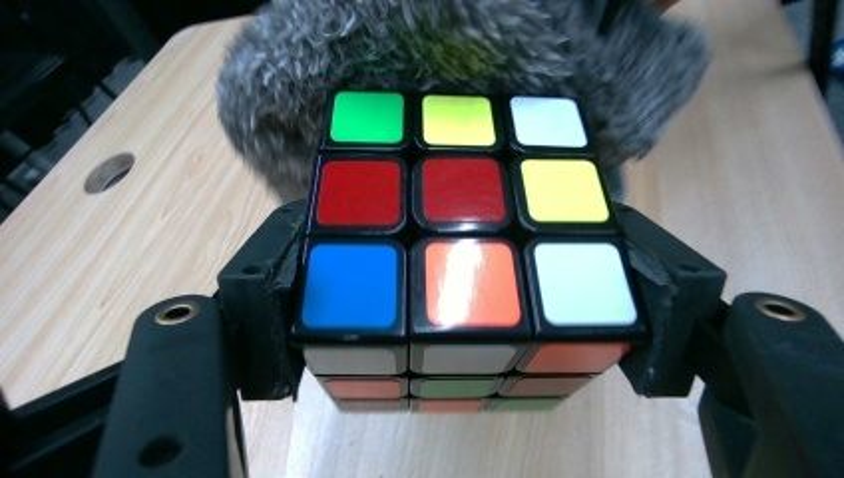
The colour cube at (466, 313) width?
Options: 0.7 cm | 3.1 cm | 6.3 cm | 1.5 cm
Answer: 6.3 cm
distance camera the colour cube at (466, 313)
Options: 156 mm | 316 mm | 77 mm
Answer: 77 mm
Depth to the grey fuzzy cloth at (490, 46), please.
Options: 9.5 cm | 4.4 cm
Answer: 9.5 cm
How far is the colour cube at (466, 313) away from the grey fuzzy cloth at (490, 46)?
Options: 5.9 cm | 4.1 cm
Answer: 5.9 cm
